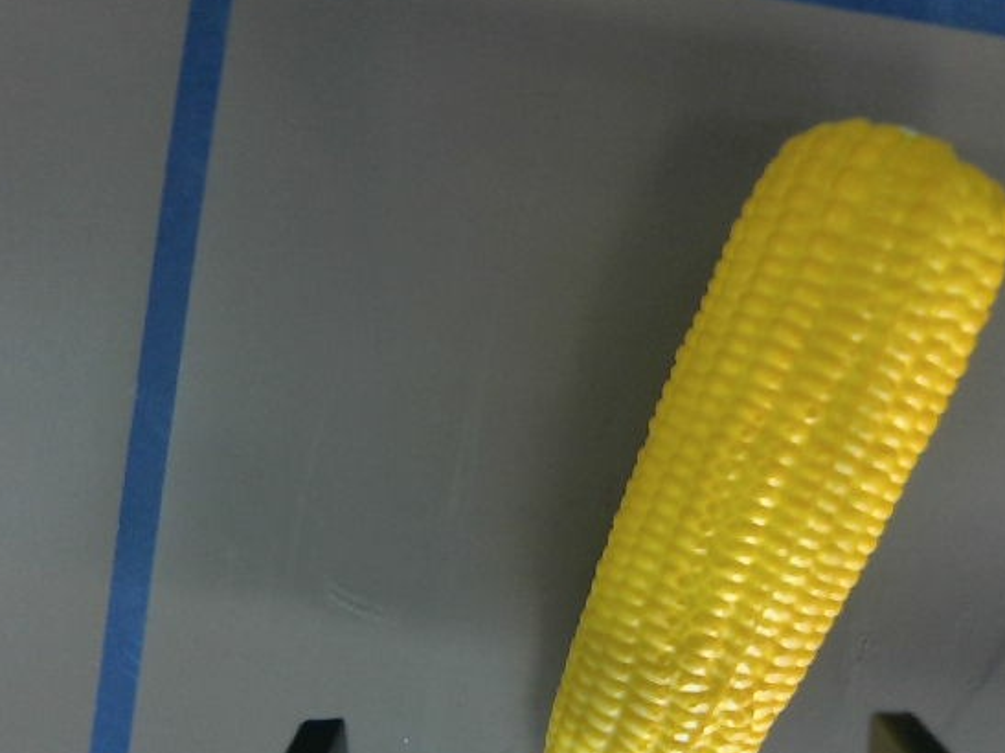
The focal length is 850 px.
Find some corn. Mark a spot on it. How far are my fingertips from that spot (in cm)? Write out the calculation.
Where the fingertips would meet: pixel (599, 735), depth: about 16.0 cm
Corn: pixel (829, 344), depth: about 15.1 cm
Forward = object depth - fingertip depth = 15.1 - 16.0 = -0.9 cm
Right of the fingertips: about 4.0 cm
Down from the fingertips: about -7.3 cm
Distance = sqrt(forward^2 + right^2 + down^2) = sqrt((-0.9)^2 + 4.0^2 + (-7.3)^2) = 8.4 cm
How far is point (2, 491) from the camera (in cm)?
20.6
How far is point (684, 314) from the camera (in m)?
0.197
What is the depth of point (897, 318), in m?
0.149
